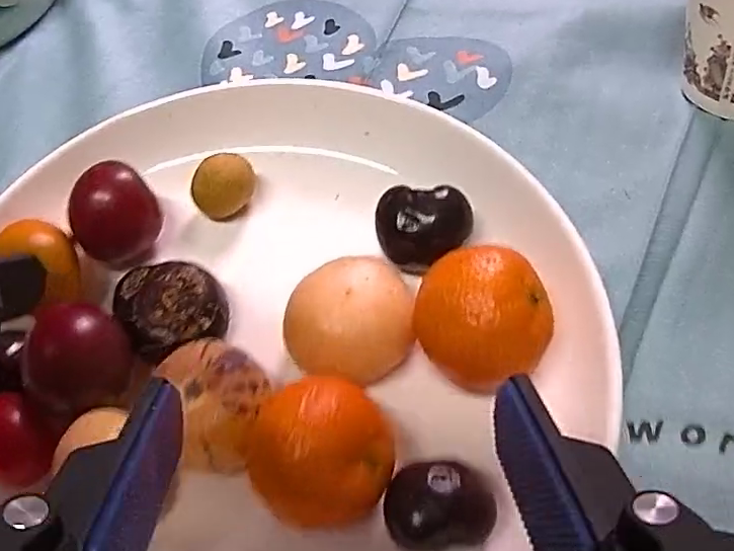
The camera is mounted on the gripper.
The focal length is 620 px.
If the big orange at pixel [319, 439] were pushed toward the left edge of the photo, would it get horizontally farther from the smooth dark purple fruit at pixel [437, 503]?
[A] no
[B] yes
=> B
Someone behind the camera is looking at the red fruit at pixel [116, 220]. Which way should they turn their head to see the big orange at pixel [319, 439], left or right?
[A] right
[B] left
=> A
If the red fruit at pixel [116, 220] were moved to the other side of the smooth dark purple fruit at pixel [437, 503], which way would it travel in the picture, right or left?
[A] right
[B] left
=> A
